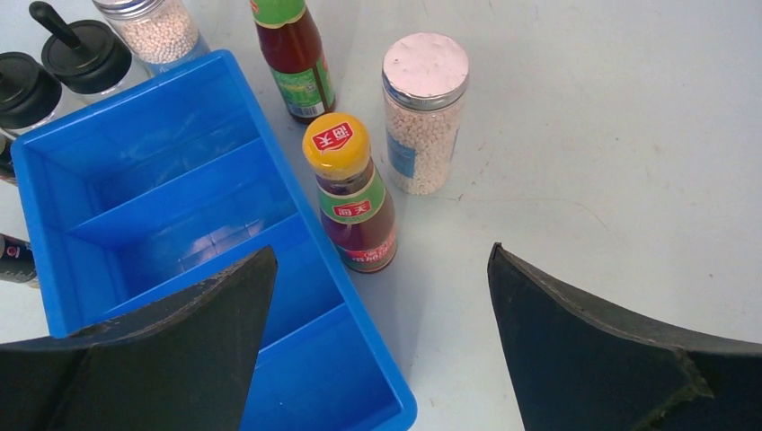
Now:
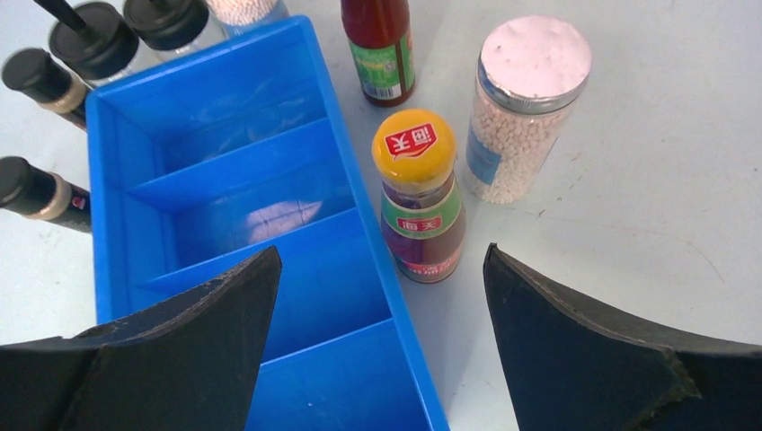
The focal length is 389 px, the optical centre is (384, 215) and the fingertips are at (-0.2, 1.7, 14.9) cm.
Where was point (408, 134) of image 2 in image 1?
[330, 132]
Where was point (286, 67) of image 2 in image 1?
[213, 98]
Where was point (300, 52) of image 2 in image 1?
[226, 83]
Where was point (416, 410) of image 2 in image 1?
[383, 391]
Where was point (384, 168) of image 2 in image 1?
[315, 162]
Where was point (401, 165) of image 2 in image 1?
[328, 157]
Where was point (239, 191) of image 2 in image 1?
[182, 219]
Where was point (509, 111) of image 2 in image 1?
[413, 110]
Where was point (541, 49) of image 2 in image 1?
[429, 58]
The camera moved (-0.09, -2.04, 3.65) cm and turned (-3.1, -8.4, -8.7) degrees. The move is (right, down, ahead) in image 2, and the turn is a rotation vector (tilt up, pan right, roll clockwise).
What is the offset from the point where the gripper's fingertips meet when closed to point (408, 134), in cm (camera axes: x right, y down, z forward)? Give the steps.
Same point in image 1: (330, 132)
Lens distortion: small
With the camera's turn undone = (330, 132) rotated by (3.1, 8.4, 8.7) degrees = (402, 107)
Disparity in y = 107 − 134 = -27 px
Pixels from centre = 107 − 215 = -108 px
Depth = (focal length × move down − pixels from centre × move ahead) ÷ disparity = (389 × (-2.04) − (-108) × 3.65) ÷ (-27) = (-793.56 − (-394.2)) ÷ (-27) = -399.36 ÷ (-27) = 14.8 cm
Right of the camera = (x − centre x) × depth ÷ focal length = (408 − 384) × 14.8 ÷ 389 = 0.9 cm
Down from the camera = (y − centre y) × depth ÷ focal length = (134 − 215) × 14.8 ÷ 389 = -3.1 cm
From the fingertips = (right, down, depth) − fingertips = (0.9, -3.1, 14.8) − (-0.2, 1.7, 14.9) = (1.1, -4.8, -0.1) cm
Between the fingers? no
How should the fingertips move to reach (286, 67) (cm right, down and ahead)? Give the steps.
Same point in image 1: (213, 98)
Lens distortion: small
With the camera's turn undone = (213, 98) rotated by (3.1, 8.4, 8.7) degrees = (295, 61)
Disparity in x = 295 − 286 = 9 px, too small to triangulate
Depth ≈ 35.0 cm
Right of the camera = (x − centre x) × depth ÷ focal length = (286 − 384) × 35.0 ÷ 389 = -8.8 cm
Down from the camera = (y − centre y) × depth ÷ focal length = (67 − 215) × 35.0 ÷ 389 = -13.3 cm
From the fingertips = (right, down, depth) − fingertips = (-8.8, -13.3, 35.0) − (-0.2, 1.7, 14.9) = (-8.6, -15.0, 20.1) cm
Between the fingers? no
